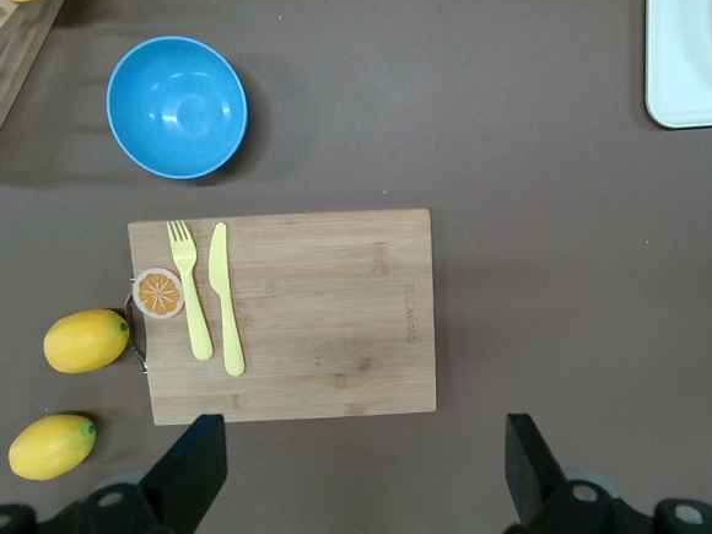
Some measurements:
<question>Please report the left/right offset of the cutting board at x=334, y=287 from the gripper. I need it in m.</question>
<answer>Left 0.060m</answer>
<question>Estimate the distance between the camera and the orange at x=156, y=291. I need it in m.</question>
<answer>0.522m</answer>
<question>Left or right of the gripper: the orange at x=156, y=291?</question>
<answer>Left</answer>
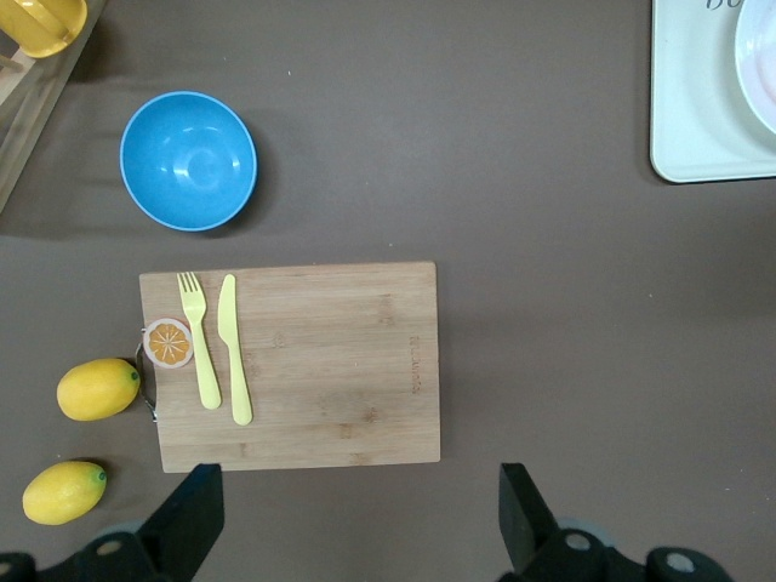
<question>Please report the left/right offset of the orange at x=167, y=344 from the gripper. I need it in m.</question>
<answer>Left 0.242m</answer>
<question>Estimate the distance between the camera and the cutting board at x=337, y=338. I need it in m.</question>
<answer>0.532m</answer>
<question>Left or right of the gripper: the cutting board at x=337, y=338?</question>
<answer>Left</answer>
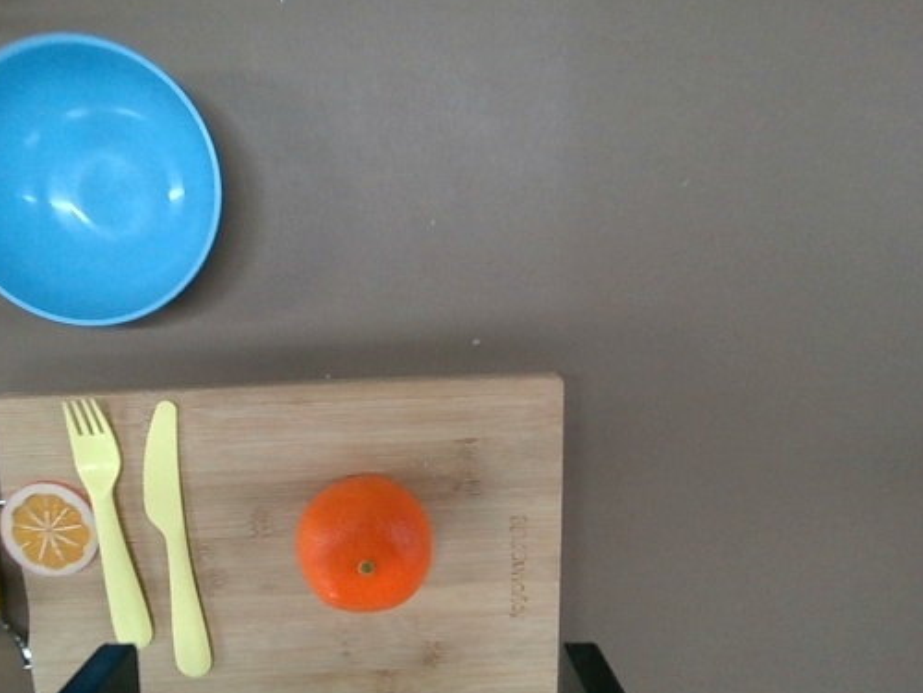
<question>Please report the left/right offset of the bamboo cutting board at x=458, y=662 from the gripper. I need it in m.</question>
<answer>Right 0.049m</answer>
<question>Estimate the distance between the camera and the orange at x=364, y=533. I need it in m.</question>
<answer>0.371m</answer>
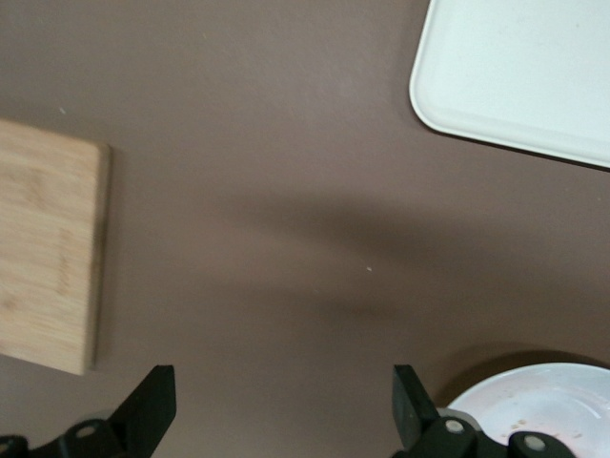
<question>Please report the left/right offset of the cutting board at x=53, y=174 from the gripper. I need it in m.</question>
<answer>Left 0.219m</answer>
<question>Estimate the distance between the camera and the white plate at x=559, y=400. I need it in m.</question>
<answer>0.336m</answer>
